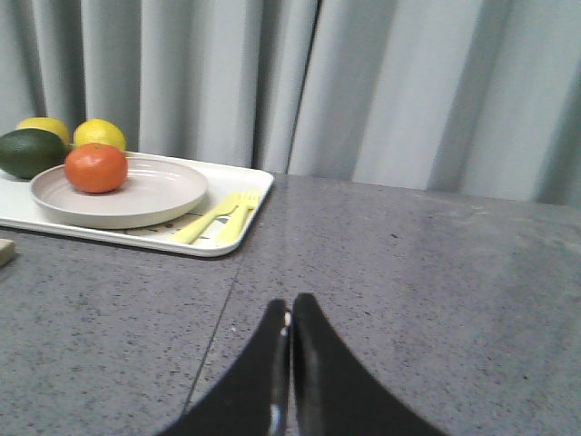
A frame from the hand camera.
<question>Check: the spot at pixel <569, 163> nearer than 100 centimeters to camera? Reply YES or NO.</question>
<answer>YES.</answer>
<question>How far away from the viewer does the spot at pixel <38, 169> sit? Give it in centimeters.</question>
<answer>57.2 centimeters.</answer>
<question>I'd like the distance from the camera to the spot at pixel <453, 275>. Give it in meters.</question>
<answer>0.469 meters.</answer>
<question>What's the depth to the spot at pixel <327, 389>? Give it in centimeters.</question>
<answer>7.2 centimeters.</answer>
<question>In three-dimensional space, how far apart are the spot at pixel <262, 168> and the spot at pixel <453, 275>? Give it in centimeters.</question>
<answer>37.3 centimeters.</answer>
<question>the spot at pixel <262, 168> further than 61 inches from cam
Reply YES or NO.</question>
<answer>NO.</answer>
